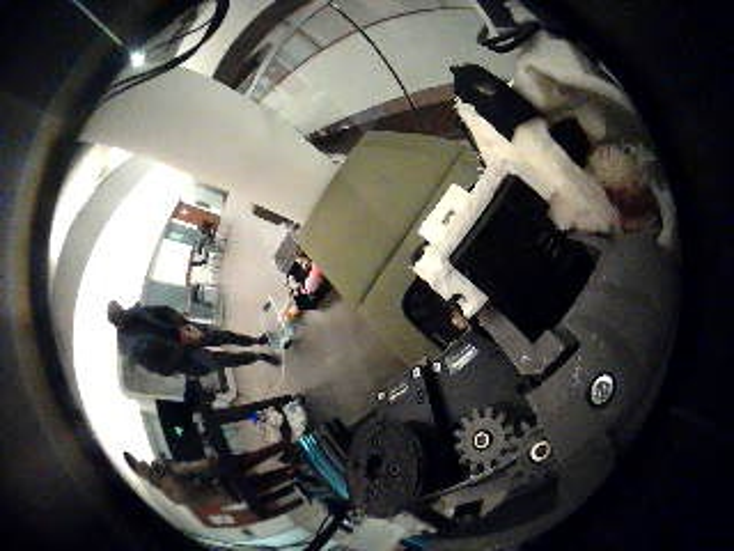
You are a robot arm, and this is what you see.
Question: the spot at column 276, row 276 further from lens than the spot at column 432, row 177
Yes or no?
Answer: Yes.

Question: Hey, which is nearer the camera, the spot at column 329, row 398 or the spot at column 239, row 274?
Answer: The spot at column 329, row 398.

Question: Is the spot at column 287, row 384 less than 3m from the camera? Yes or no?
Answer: Yes.

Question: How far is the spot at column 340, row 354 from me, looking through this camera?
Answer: 1.22m.

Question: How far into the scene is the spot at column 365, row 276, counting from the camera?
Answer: 0.64m.

